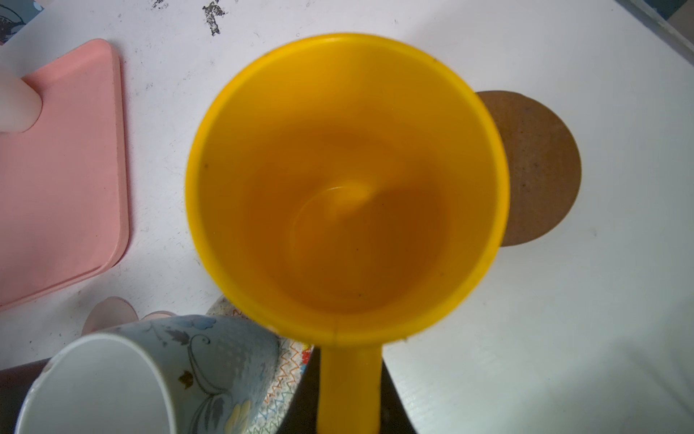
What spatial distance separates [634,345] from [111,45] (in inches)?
21.57

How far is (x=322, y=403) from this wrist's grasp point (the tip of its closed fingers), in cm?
3.4

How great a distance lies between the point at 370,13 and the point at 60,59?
0.384 m

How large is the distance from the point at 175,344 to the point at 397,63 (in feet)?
0.432

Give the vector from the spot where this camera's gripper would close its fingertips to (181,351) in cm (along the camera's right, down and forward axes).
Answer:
(-6.8, 0.4, 0.8)

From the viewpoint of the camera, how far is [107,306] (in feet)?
0.773

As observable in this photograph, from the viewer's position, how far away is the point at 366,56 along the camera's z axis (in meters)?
0.072

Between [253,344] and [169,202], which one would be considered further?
[169,202]

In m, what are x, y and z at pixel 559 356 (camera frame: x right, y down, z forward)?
(0.137, 0.086, 0.156)

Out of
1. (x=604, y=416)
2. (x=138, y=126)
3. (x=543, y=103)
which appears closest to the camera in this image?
(x=604, y=416)

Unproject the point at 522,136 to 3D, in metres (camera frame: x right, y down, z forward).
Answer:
(0.126, -0.051, 0.174)

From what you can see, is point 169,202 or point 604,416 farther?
point 169,202

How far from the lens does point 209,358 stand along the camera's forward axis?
110 millimetres

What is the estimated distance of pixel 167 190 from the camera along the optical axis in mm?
247

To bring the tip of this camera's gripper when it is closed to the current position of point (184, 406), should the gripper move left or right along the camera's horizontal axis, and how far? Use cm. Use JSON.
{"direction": "left", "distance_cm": 5.9}

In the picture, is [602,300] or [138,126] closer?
[602,300]

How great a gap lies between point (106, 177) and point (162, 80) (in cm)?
11.8

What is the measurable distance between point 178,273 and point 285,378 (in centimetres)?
13.4

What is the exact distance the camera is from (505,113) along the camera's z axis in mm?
180

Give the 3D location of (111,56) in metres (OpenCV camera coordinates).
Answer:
(-0.283, -0.176, 0.292)

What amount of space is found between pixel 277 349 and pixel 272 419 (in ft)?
0.151

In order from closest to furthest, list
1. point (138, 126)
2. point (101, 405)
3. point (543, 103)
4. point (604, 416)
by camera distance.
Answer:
1. point (101, 405)
2. point (604, 416)
3. point (543, 103)
4. point (138, 126)

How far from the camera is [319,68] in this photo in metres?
0.074

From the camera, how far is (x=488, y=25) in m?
0.206

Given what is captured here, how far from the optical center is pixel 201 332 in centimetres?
11.9

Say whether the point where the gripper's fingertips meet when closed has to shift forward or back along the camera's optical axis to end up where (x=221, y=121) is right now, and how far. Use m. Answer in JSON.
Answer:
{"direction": "back", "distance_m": 0.027}

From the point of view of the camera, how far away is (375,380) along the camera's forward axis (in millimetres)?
62
